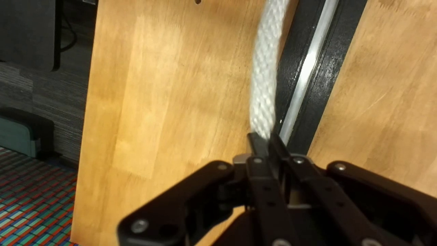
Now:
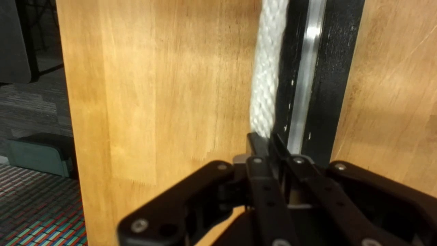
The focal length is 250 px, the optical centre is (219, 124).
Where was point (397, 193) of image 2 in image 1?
on the gripper
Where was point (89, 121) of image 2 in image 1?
[102, 116]
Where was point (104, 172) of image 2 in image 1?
[105, 162]
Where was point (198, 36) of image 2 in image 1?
[214, 68]
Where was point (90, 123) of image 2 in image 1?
[103, 118]
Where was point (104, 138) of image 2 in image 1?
[113, 132]
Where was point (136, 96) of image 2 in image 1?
[150, 103]
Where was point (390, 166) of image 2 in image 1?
hidden
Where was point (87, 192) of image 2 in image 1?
[84, 177]
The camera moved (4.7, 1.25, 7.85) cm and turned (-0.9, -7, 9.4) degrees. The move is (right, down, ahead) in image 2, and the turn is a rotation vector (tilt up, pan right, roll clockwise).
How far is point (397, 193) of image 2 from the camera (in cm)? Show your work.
Same point in image 1: it moves with the camera, so can't triangulate
Estimated depth ≈ 10.0 cm
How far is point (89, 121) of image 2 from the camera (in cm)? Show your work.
Same point in image 1: (102, 116)
Lens distortion: small
Corrected for the turn = (102, 116) rotated by (0.9, 7, -9.4) degrees = (137, 128)
Shift in x = 137 - 89 = 48 px
Pixels from centre = 137 - 219 = -82 px
Depth = (focal length × move right - pixels from centre × move ahead) / shift = (250 × 4.7 - (-82) × 7.85) / 48 = (1175 - (-643.7)) / 48 = 1818.7 / 48 = 37.9 cm
